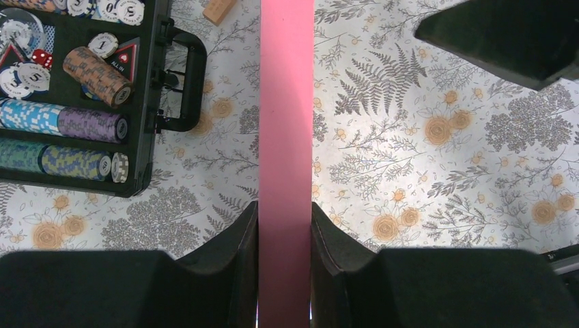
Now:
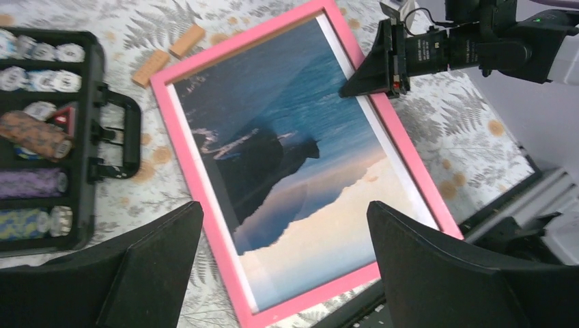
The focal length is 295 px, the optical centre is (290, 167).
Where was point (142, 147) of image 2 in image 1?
[203, 95]
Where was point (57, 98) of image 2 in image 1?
[120, 32]
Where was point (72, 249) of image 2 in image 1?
[130, 196]
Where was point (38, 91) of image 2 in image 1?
[102, 19]
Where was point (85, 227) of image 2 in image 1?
[141, 178]
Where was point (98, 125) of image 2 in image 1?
[159, 68]
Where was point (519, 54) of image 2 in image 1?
moved
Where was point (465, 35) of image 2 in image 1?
moved
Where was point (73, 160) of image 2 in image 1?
[133, 106]
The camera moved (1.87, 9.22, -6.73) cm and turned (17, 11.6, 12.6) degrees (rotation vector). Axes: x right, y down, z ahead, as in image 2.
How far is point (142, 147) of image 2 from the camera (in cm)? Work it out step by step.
Same point in image 1: (203, 95)
Lens distortion: small
With the camera's turn undone = (203, 95) rotated by (-17, -11.6, -12.6) degrees = (130, 210)
Shift in y = 210 - 147 = 63 px
Pixels from centre = 210 - 167 = 43 px
Depth = (focal length * move down - pixels from centre * move ahead) / shift = (295 * 9.22 - 43 * (-6.73)) / 63 = (2719.9 - (-289.39)) / 63 = 3009.29 / 63 = 47.8 cm
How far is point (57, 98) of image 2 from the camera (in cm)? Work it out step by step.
Same point in image 1: (120, 32)
Lens distortion: small
With the camera's turn undone = (120, 32) rotated by (-17, -11.6, -12.6) degrees = (27, 164)
Shift in y = 164 - 98 = 66 px
Pixels from centre = 164 - 167 = -3 px
Depth = (focal length * move down - pixels from centre * move ahead) / shift = (295 * 9.22 - (-3) * (-6.73)) / 66 = (2719.9 - 20.19) / 66 = 2699.71 / 66 = 40.9 cm
